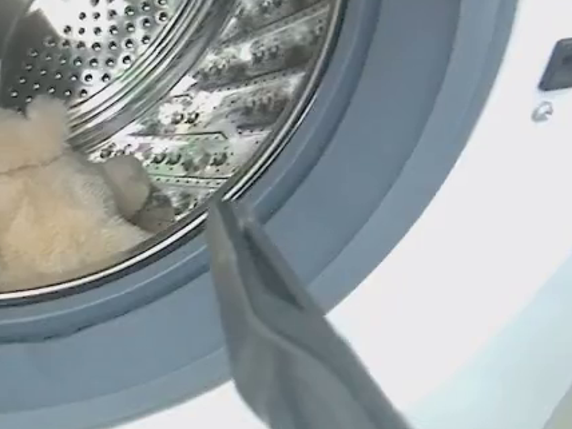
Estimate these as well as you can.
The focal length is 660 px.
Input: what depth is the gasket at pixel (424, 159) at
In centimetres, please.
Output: Roughly 29.6 cm from the viewpoint.
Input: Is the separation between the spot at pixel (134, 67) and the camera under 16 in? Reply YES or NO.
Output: NO.
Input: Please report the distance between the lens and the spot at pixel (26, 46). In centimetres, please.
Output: 54.5 cm or so.
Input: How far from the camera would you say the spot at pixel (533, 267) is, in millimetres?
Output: 360 mm from the camera.
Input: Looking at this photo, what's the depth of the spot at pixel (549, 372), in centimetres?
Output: The spot at pixel (549, 372) sits about 43.2 cm away.
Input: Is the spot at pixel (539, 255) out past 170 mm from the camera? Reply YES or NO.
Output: YES.
